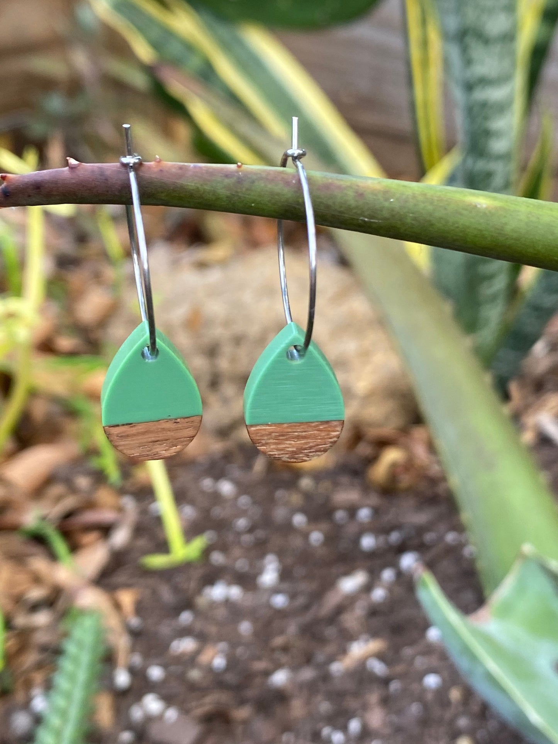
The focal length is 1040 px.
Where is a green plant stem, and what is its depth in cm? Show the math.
Location: (167, 506)
Endpoints: (155, 460), (179, 553)
Apparent size = sqrt((179 - 155)**2 + (553 - 460)**2) = 96 px
Actual size ~ 2.5 cm
Distance from the camera = focal length * actual size / apparent size = 1040 * 2.5 / 96 = 27.1 cm
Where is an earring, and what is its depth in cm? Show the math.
Location: (294, 370)
Endpoints: (292, 459), (294, 117)
Apparent size = sqrt((294 - 292)**2 + (459 - 117)**2) = 342 px
Actual size ~ 4.7 cm
Distance from the camera = focal length * actual size / apparent size = 1040 * 4.7 / 342 = 14.3 cm
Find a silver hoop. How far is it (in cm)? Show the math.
Location: (312, 241)
Endpoints: (294, 116), (301, 355)
Apparent size = sqrt((301 - 294)**2 + (355 - 116)**2) = 239 px
Actual size ~ 3.1 cm
Distance from the camera = focal length * actual size / apparent size = 1040 * 3.1 / 239 = 13.5 cm
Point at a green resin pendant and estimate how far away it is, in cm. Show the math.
Location: (150, 399)
Endpoints: (142, 323), (155, 458)
Apparent size = sqrt((155 - 142)**2 + (458 - 323)**2) = 136 px
Actual size ~ 1.9 cm
Distance from the camera = focal length * actual size / apparent size = 1040 * 1.9 / 136 = 14.5 cm
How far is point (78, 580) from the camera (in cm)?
26.4
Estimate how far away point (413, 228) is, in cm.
12.7
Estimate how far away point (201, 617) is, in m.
0.26
